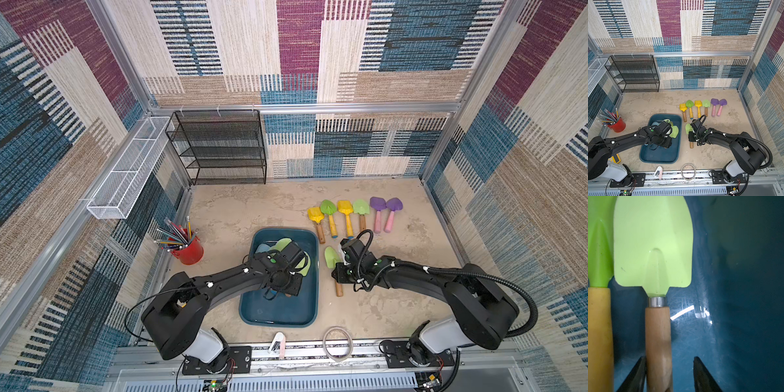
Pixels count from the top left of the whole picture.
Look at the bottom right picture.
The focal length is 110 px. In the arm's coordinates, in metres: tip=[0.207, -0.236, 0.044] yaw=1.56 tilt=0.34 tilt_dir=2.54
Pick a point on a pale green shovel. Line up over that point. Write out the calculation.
Pale green shovel: pixel (653, 246)
Where the gripper would land: (671, 353)
Error right in the picture: about -0.012 m
Error up in the picture: about 0.085 m
Picture right, in the arm's axes = (cos(yaw), sin(yaw)) = (cos(1.56), sin(1.56)) = (0.011, 1.000)
Picture up, in the arm's axes = (-sin(yaw), cos(yaw)) = (-1.000, 0.011)
Move = error right * picture right + error up * picture up = -0.012 * (0.011, 1.000) + 0.085 * (-1.000, 0.011) = (-0.085, -0.011) m
New position = tip + move = (0.207, -0.236) + (-0.085, -0.011) = (0.122, -0.247) m
Distance to move = sqrt((-0.085)^2 + (-0.011)^2) = 0.086 m
Lined up before moving (within 0.02 m)? 0.086 >= 0.02, so no
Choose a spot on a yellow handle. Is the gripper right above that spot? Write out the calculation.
Yellow handle: pixel (597, 336)
Where the gripper would land: (671, 353)
Error right in the picture: about -0.056 m
Error up in the picture: about 0.020 m
Picture right, in the arm's axes = (cos(yaw), sin(yaw)) = (cos(1.56), sin(1.56)) = (0.011, 1.000)
Picture up, in the arm's axes = (-sin(yaw), cos(yaw)) = (-1.000, 0.011)
Move = error right * picture right + error up * picture up = -0.056 * (0.011, 1.000) + 0.020 * (-1.000, 0.011) = (-0.021, -0.056) m
New position = tip + move = (0.207, -0.236) + (-0.021, -0.056) = (0.186, -0.292) m
Distance to move = sqrt((-0.021)^2 + (-0.056)^2) = 0.060 m
Lined up (within 0.02 m)? 0.060 >= 0.02, so no
